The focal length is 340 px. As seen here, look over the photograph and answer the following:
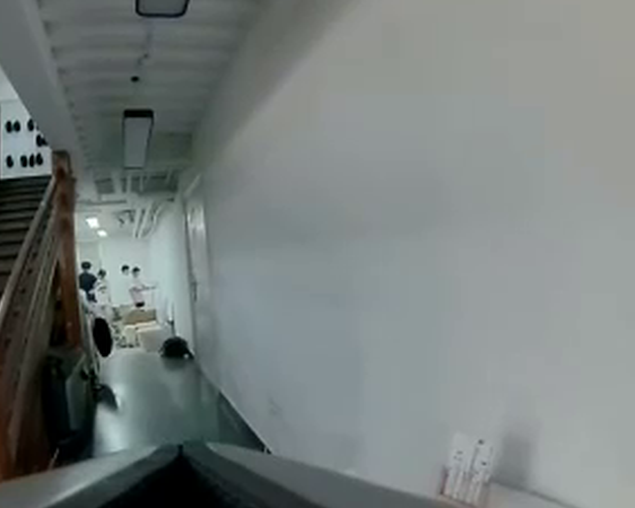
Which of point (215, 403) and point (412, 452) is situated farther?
point (215, 403)

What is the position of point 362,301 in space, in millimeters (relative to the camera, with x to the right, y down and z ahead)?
(159, 163, 1237)

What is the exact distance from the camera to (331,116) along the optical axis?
4.319 feet

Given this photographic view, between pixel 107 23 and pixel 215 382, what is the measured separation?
308.6cm

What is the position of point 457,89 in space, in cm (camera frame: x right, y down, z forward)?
(36.4, -39.9, 85.1)

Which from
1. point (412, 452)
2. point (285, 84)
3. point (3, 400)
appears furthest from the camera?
point (285, 84)

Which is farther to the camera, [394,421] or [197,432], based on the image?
[197,432]

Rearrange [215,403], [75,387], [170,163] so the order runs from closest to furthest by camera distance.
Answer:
[75,387] → [215,403] → [170,163]

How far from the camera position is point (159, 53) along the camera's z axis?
1.86 metres

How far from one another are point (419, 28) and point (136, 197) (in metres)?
3.94

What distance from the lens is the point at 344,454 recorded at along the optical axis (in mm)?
1304

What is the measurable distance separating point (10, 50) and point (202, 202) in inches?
84.80

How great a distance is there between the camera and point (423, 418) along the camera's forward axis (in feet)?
3.22

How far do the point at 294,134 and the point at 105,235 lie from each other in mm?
4123

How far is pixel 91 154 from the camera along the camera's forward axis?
10.232ft

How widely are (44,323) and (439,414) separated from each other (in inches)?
83.37

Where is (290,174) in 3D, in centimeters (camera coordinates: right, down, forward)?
(-11.7, -37.3, 163.0)

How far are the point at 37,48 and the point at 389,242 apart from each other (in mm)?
1870

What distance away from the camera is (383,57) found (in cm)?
104.3

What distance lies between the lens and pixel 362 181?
1198mm

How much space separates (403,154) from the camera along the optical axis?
1.03m

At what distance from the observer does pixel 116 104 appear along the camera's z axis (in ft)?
7.59

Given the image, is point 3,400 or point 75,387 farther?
point 75,387
